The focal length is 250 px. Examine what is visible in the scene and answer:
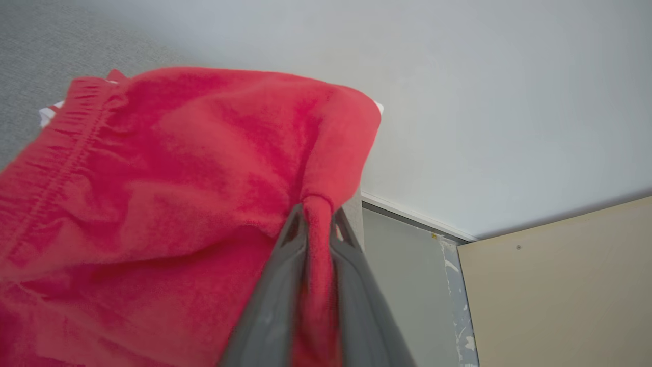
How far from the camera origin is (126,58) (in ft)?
0.684

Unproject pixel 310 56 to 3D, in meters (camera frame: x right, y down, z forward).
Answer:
(-0.023, -0.212, 0.361)

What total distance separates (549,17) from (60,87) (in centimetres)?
50.7

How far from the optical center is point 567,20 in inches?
11.43

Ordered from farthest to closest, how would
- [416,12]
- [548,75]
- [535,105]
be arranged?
[535,105] → [548,75] → [416,12]

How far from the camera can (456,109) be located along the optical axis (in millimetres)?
418

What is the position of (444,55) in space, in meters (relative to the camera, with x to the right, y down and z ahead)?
(0.167, -0.207, 0.346)

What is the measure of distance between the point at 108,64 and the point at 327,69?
10.64 inches

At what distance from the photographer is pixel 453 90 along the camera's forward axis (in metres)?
0.390

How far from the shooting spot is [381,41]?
33.7cm

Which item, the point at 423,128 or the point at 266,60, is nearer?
the point at 266,60

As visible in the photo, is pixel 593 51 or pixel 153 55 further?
pixel 593 51

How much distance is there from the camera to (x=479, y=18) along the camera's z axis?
0.302m

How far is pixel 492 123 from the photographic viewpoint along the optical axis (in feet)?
1.429

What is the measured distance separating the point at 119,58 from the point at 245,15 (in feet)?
0.595

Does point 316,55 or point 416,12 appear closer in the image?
point 416,12

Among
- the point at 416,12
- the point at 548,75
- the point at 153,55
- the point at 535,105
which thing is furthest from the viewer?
the point at 535,105

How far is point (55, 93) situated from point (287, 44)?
27.1 cm

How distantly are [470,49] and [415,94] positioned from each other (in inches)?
3.63

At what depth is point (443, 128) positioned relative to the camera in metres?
0.454

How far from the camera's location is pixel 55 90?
163mm

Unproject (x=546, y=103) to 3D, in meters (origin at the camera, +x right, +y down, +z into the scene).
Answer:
(0.359, -0.162, 0.394)

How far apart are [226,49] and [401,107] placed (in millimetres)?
288
